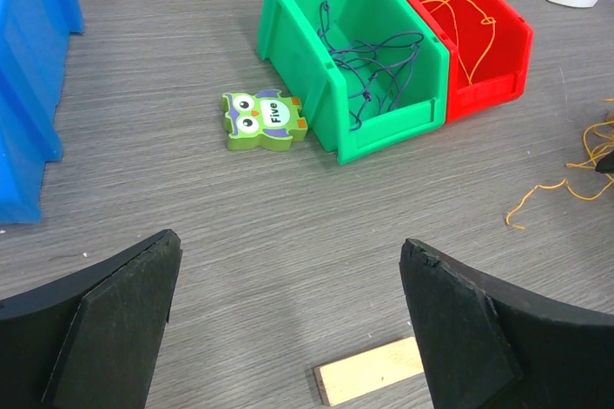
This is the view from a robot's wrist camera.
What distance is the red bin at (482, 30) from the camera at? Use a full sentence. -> The z-distance from the camera to the red bin is 41.3 cm.
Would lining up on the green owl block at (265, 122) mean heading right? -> nope
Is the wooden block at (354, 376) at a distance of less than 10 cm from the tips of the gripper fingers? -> nope
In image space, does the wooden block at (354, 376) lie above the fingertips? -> Nope.
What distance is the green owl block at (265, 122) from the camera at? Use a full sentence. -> From where the picture was taken, the green owl block at (265, 122) is about 31.8 cm away.
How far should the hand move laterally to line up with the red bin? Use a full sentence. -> Compared with the fingertips, the red bin sits off to the side by 21.0 cm to the right.
